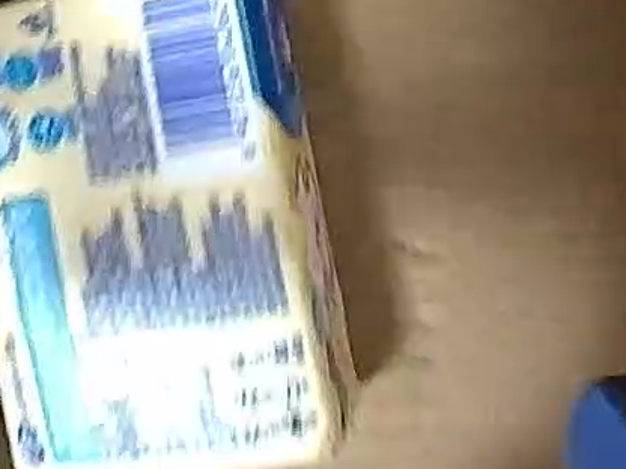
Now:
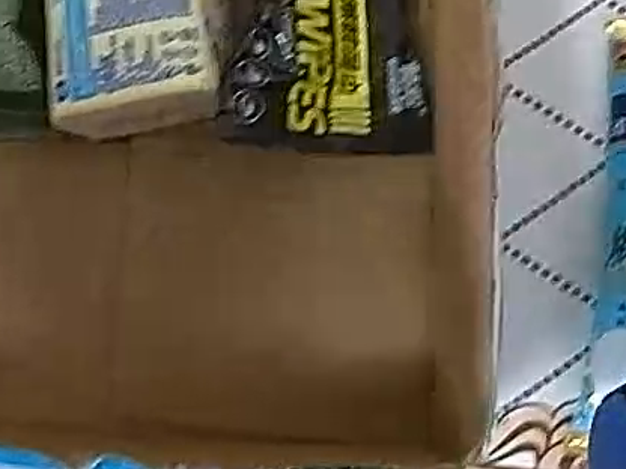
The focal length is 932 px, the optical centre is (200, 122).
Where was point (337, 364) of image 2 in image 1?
out of view
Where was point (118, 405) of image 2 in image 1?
out of view
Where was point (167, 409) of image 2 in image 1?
out of view
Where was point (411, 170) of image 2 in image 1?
out of view
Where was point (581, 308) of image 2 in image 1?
out of view
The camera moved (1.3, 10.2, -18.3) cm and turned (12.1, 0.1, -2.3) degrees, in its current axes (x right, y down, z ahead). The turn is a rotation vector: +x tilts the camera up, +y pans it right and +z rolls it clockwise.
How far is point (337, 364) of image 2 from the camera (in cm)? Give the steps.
Match in image 1: out of view, so can't triangulate
Depth ≈ 32.8 cm
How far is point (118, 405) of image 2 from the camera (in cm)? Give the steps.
Match in image 1: out of view, so can't triangulate
Depth ≈ 33.7 cm
